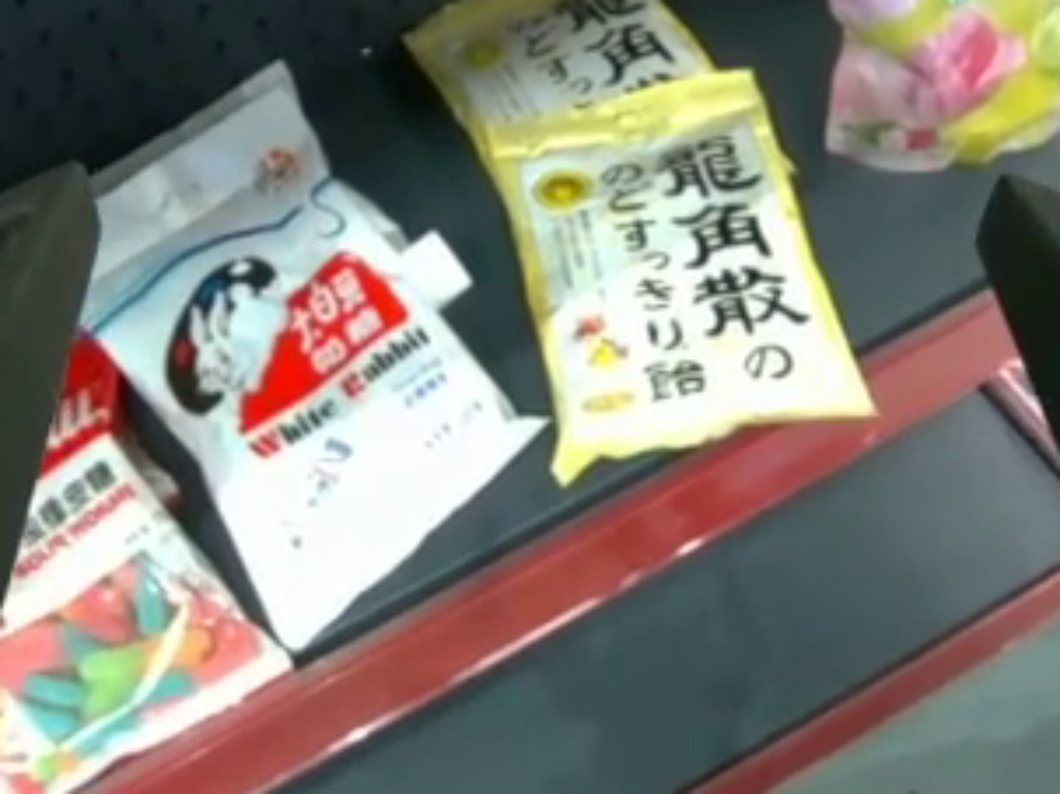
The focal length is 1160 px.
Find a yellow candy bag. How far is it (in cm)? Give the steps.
Position in the image: (683, 309)
Edges: (531, 302), (807, 240)
Span in the image = sqrt((807 - 531)^2 + (302 - 240)^2) = 283 px
True span: about 12.4 cm
Depth = focal length * true span / span in the image = 1160 * 12.4 / 283 = 50.8 cm
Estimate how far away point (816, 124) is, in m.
0.575
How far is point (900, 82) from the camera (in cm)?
51.2
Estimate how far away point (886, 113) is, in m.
0.528
